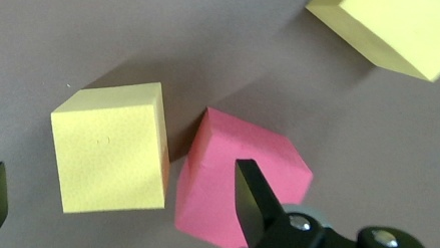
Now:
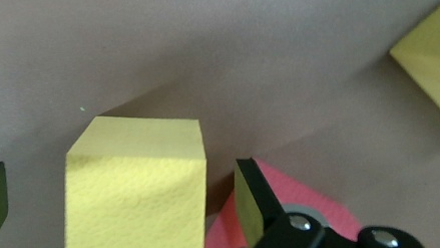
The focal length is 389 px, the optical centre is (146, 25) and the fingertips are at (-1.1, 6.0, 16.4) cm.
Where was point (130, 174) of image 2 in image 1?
[99, 122]
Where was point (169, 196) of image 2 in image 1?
[130, 134]
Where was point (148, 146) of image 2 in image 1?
[114, 101]
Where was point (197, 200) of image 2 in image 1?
[151, 135]
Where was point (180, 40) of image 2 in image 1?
[139, 20]
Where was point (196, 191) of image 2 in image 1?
[149, 128]
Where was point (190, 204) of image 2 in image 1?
[146, 139]
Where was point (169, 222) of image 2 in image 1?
[133, 154]
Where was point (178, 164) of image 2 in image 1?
[133, 110]
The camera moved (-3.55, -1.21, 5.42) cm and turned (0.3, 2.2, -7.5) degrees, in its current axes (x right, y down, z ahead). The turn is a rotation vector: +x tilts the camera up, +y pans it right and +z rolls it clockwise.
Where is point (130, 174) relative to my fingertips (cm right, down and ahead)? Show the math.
In image 1: (99, 122)
Lens distortion: small
Without the rotation = (99, 122) rotated by (-0.3, -2.2, 7.5) degrees = (71, 117)
Shift in x = 71 - 130 = -59 px
Pixels from centre = 71 - 146 = -75 px
Depth = (focal length · move right - pixels from centre · move ahead) / shift = (389 · (-3.55) - (-75) · 5.42) / (-59) = (-1380.95 - (-406.5)) / (-59) = -974.45 / (-59) = 16.5 cm
Right of the camera = (x - centre x) · depth / focal length = (130 - 146) · 16.5 / 389 = -0.7 cm
Down from the camera = (y - centre y) · depth / focal length = (174 - 25) · 16.5 / 389 = 6.3 cm
Offset = (right, down, depth) - fingertips = (-0.7, 6.3, 16.5) - (-1.1, 6.0, 16.4) = (0.4, 0.3, 0.1) cm
Between the fingers? yes
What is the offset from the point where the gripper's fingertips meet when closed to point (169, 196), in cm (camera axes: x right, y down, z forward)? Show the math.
In image 1: (130, 134)
Lens distortion: small
Without the rotation = (130, 134) rotated by (-0.3, -2.2, 7.5) degrees = (101, 133)
Shift in x = 101 - 169 = -68 px
Pixels from centre = 101 - 146 = -45 px
Depth = (focal length · move right - pixels from centre · move ahead) / shift = (389 · (-3.55) - (-45) · 5.42) / (-68) = (-1380.95 - (-243.9)) / (-68) = -1137.05 / (-68) = 16.7 cm
Right of the camera = (x - centre x) · depth / focal length = (169 - 146) · 16.7 / 389 = 1.0 cm
Down from the camera = (y - centre y) · depth / focal length = (196 - 25) · 16.7 / 389 = 7.3 cm
Offset = (right, down, depth) - fingertips = (1.0, 7.3, 16.7) - (-1.1, 6.0, 16.4) = (2.1, 1.3, 0.3) cm
Between the fingers? maybe
